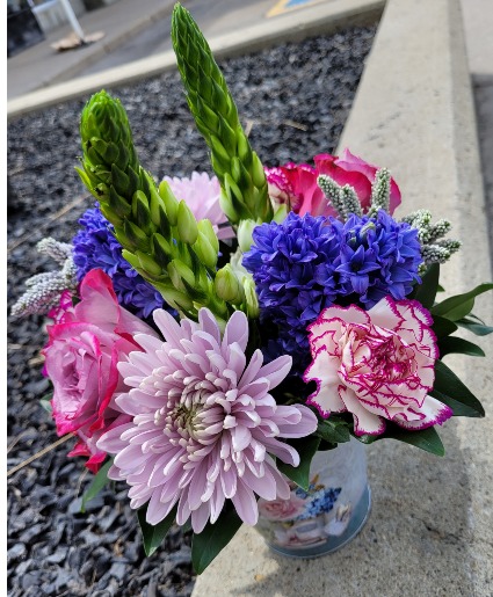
What is the longest dimension of the pink rose at (89, 364)? [cm] Round it. 10 cm
How far off is the pink rose at (89, 364) from whoever took this picture? [cm] Round it. 47 cm
Find the distance between the green flower spike at (149, 213) and the camera. [cm] Round it. 42 cm
How far is the blue hyacinth at (326, 270) away from the green flower spike at (149, 213)? [cm] Round it. 9 cm
How far into the scene is the blue hyacinth at (326, 270), counting from the camera? [cm] Round it. 46 cm
